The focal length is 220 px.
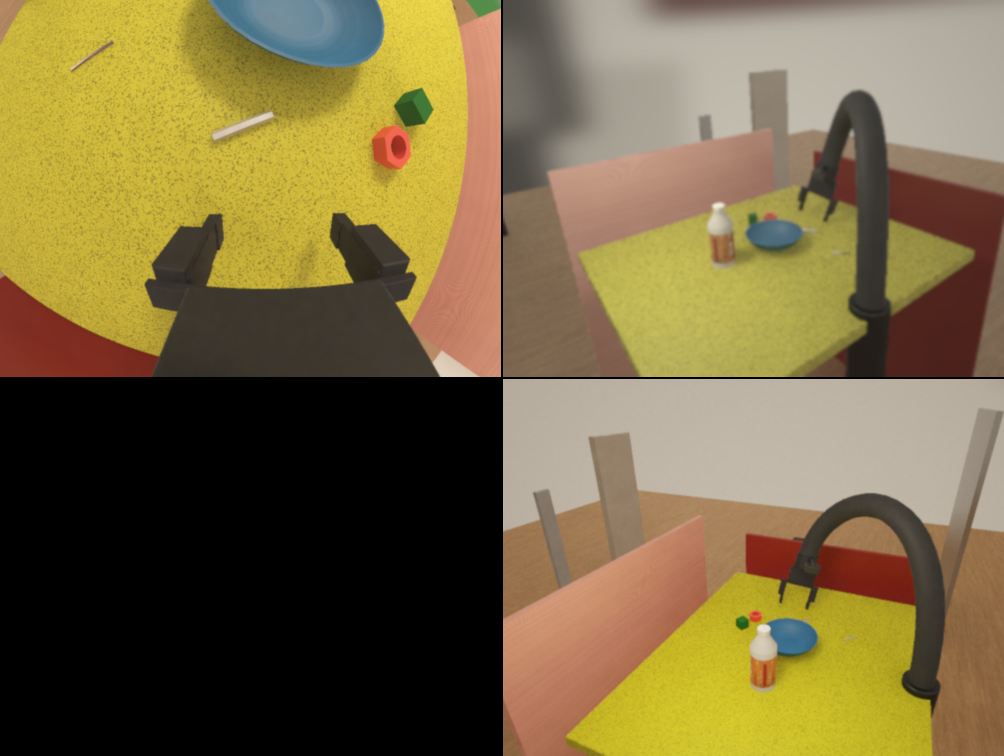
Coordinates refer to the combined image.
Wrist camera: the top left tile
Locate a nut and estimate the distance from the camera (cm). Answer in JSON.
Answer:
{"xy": [397, 144], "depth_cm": 18.6}

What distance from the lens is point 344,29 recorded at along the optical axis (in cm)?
15.9

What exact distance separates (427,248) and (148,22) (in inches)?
16.98

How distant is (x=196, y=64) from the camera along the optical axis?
15.5 centimetres

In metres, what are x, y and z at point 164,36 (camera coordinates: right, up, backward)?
(-0.078, 0.133, -0.147)

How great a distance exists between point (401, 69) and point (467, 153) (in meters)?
0.37

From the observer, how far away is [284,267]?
0.616ft

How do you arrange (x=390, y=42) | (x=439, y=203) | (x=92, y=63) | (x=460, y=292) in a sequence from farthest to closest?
1. (x=460, y=292)
2. (x=439, y=203)
3. (x=390, y=42)
4. (x=92, y=63)

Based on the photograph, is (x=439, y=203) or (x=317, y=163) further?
(x=439, y=203)

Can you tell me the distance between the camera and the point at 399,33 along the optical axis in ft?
0.60

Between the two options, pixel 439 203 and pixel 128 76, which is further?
pixel 439 203

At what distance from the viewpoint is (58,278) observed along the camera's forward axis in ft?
0.50

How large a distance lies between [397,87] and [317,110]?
119 mm

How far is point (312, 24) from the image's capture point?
0.531ft

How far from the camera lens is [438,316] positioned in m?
0.29

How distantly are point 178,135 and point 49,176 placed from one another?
0.14 m

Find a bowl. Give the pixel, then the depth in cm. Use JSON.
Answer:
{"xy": [298, 7], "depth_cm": 15.8}

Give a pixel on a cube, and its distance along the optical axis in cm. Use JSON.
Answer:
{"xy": [413, 107], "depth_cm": 16.6}

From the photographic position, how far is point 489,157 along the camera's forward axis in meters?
0.26

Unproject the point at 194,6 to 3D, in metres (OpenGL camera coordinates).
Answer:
(-0.056, 0.168, -0.146)
